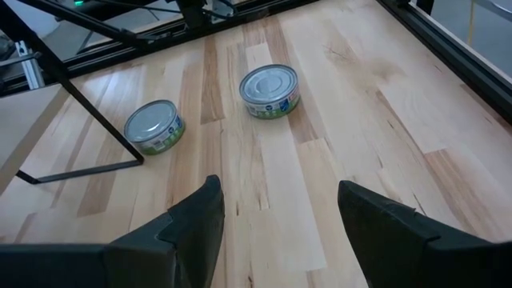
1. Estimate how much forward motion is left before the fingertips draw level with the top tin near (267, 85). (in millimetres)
281 mm
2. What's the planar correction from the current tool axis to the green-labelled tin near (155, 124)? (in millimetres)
left 163 mm, then down 48 mm
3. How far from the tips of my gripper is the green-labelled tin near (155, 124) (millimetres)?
319 mm
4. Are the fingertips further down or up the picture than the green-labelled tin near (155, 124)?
down
